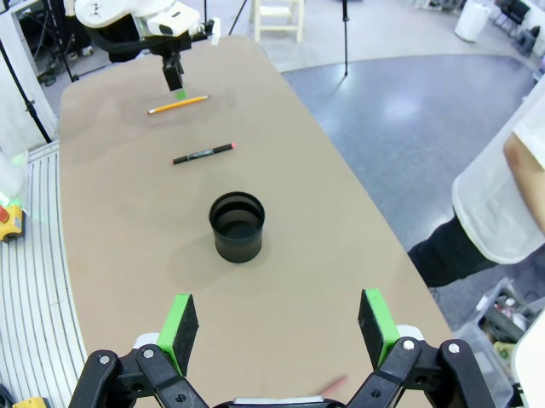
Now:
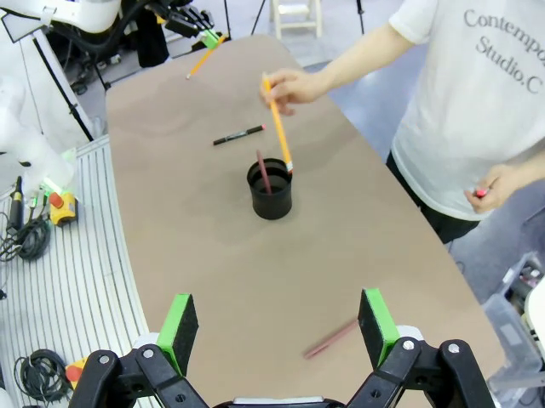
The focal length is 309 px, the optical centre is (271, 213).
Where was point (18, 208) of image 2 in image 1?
out of view
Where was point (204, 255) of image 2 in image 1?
[157, 301]
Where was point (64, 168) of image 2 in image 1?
[13, 175]
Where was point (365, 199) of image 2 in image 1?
[348, 240]
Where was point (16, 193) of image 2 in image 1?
out of view
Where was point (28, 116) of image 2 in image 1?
out of view
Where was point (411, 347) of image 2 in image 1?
on the gripper
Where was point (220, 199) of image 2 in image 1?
[178, 232]
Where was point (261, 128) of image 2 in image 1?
[231, 147]
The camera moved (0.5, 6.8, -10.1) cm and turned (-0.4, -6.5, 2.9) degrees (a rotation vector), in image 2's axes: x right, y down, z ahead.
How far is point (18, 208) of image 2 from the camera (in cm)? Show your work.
Same point in image 1: out of view, so can't triangulate
Depth: about 79.2 cm
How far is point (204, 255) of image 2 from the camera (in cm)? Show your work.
Same point in image 1: (157, 301)
Lens distortion: too large to triangulate
Depth: about 59.5 cm
